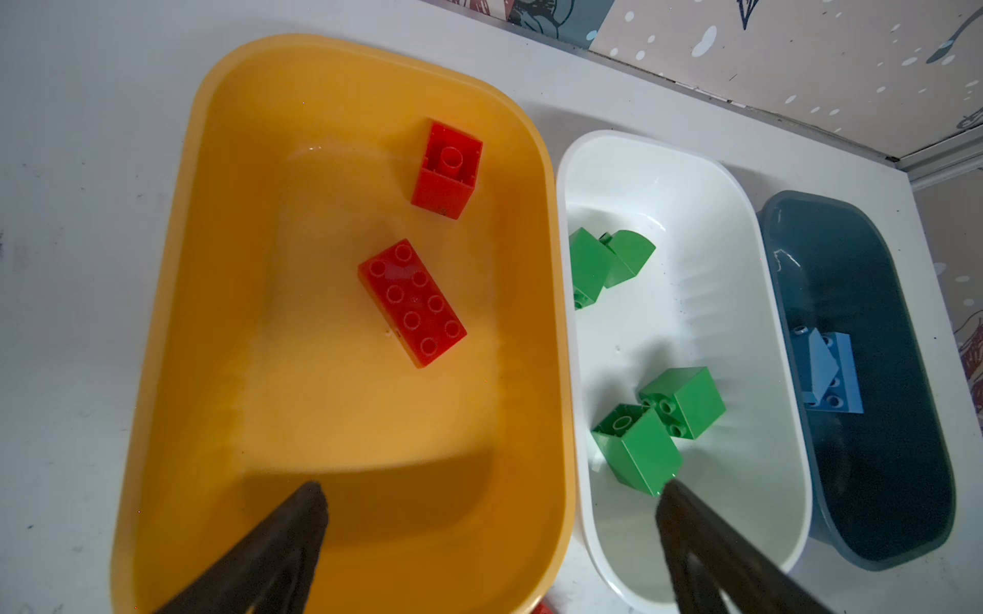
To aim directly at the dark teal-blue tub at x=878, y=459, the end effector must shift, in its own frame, down.
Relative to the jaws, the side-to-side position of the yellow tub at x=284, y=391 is 106 mm left.
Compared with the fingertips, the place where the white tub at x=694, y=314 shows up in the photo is higher.
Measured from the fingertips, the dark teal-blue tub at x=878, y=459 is 394 mm away.
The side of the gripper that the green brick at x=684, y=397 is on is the right.
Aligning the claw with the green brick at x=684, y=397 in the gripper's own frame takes 132 mm right and 70 mm down.
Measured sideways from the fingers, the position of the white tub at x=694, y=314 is 168 mm right.
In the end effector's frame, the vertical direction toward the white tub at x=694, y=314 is down.
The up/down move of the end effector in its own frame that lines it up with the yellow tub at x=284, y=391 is 34 mm down.
